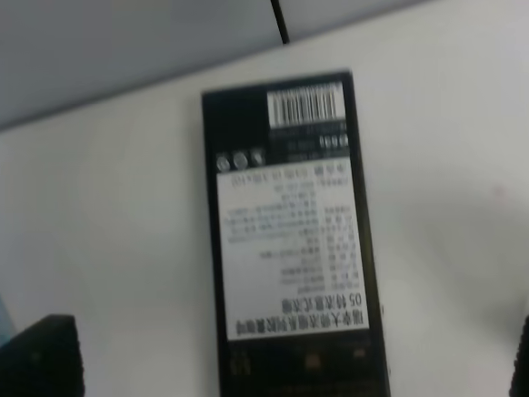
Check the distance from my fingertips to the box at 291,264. 0.098 meters from the fingertips.
